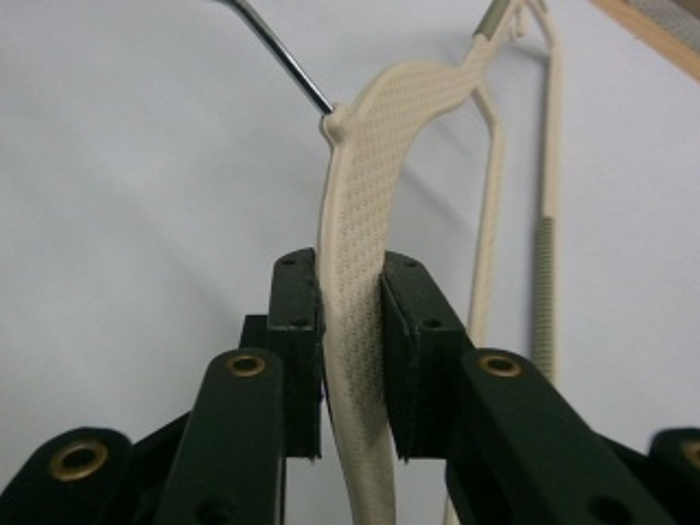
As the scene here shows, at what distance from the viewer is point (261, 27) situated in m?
0.216

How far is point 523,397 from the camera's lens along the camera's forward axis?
6.3 centimetres

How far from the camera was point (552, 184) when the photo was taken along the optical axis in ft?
0.741

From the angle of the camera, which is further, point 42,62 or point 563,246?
point 563,246

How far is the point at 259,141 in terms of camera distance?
0.186 meters

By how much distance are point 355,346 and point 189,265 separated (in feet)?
0.282

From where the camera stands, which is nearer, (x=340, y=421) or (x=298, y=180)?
(x=340, y=421)

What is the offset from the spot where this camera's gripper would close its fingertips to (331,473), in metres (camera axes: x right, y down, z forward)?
(-0.004, 0.054, 0.022)

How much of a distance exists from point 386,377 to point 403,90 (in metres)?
0.063

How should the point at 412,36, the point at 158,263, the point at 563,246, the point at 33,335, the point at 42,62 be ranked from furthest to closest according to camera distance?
the point at 412,36 → the point at 563,246 → the point at 42,62 → the point at 158,263 → the point at 33,335

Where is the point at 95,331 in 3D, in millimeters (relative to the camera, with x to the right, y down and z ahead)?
(-74, 20, 132)

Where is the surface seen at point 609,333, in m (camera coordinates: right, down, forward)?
(0.099, 0.027, 0.193)

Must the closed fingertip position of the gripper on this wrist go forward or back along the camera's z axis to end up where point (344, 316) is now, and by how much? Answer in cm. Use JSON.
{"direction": "back", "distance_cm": 2.8}

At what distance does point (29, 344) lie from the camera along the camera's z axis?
12.4cm

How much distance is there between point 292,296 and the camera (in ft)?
0.268

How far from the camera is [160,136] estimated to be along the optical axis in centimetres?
17.3

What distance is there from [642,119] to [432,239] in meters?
0.172

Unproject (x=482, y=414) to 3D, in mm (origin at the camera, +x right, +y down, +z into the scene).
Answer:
(17, 19, 62)

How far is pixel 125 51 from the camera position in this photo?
0.188m

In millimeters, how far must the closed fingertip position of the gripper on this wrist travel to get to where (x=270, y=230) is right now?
63

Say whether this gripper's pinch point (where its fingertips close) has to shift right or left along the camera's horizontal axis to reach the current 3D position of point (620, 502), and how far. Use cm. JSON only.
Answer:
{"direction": "right", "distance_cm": 2.8}

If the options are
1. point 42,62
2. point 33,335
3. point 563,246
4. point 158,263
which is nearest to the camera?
point 33,335

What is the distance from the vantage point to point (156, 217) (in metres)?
0.156

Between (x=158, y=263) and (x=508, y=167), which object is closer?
(x=158, y=263)

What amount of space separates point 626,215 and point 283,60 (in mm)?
173

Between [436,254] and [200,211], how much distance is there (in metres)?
0.090

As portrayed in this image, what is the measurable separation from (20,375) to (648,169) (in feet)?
0.937
